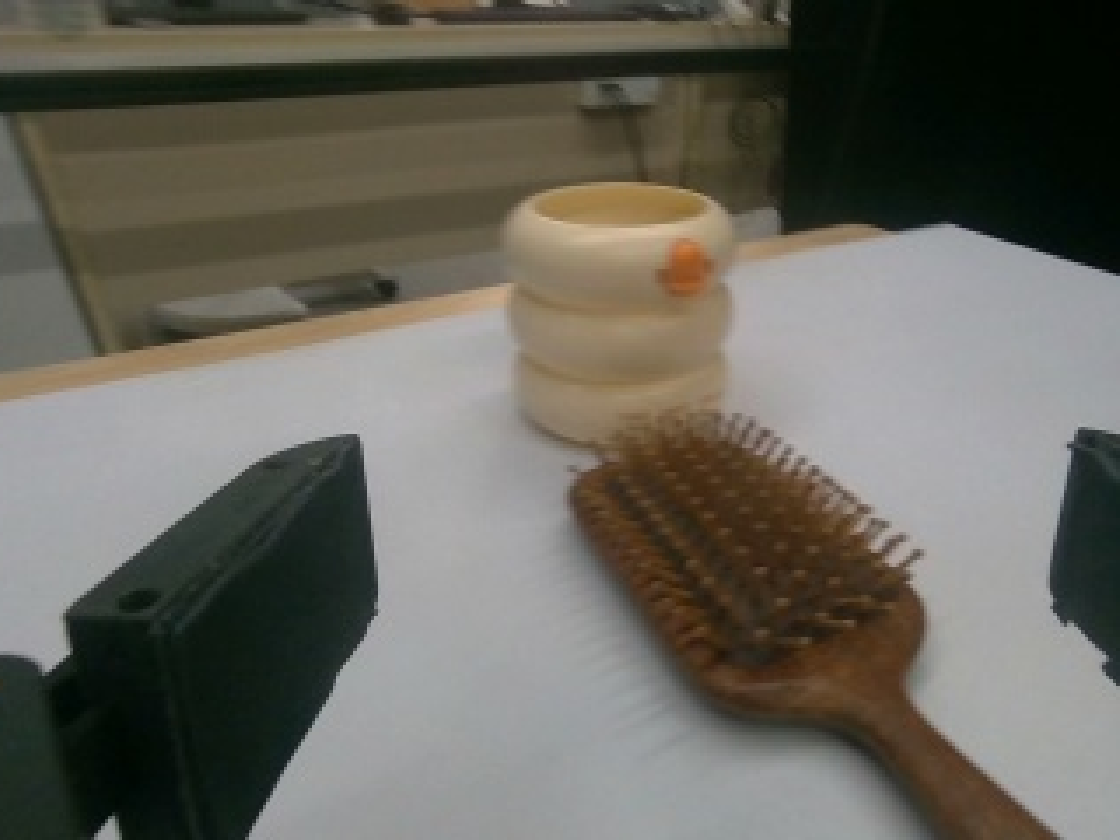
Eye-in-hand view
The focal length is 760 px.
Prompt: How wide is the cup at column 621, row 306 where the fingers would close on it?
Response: Around 95 millimeters

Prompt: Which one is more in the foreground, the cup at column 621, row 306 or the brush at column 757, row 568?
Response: The brush

